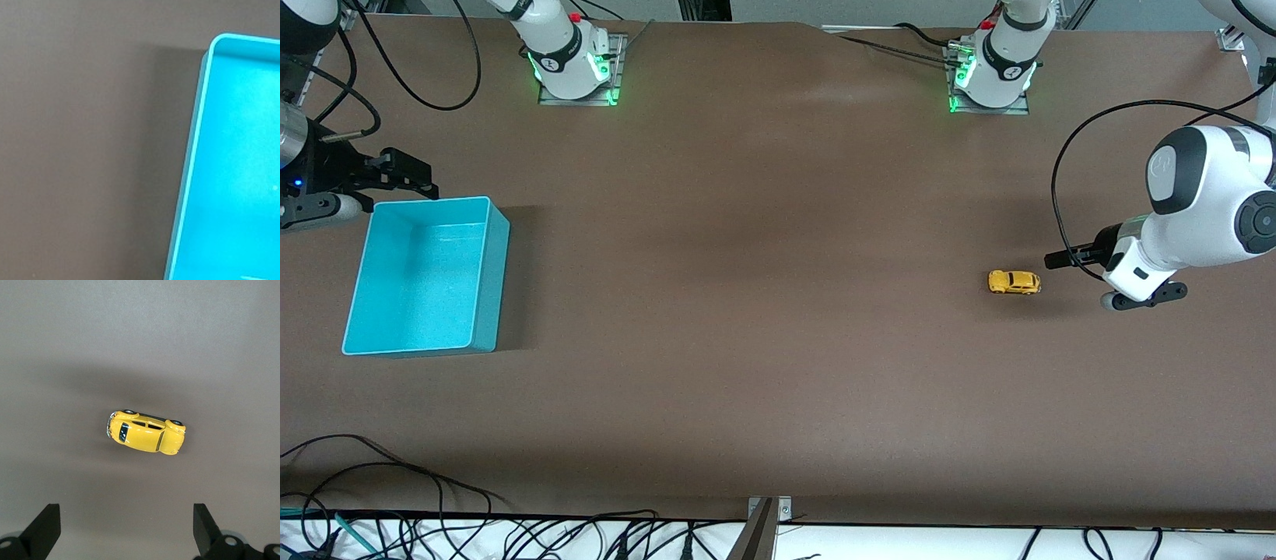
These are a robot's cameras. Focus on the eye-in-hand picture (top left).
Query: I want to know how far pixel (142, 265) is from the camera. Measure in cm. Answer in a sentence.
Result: From the viewpoint of this photo, pixel (142, 265) is 57.1 cm away.
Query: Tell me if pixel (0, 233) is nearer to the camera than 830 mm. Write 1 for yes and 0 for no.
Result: 1
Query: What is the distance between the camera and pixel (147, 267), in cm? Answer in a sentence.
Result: In this image, the depth of pixel (147, 267) is roughly 57.2 cm.
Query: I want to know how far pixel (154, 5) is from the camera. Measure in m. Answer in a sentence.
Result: Seen from the camera, pixel (154, 5) lies at a depth of 0.529 m.
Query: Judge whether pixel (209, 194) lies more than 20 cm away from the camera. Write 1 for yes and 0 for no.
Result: 1
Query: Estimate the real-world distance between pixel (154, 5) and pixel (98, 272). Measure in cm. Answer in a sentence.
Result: From pixel (154, 5) to pixel (98, 272) it is 33.4 cm.
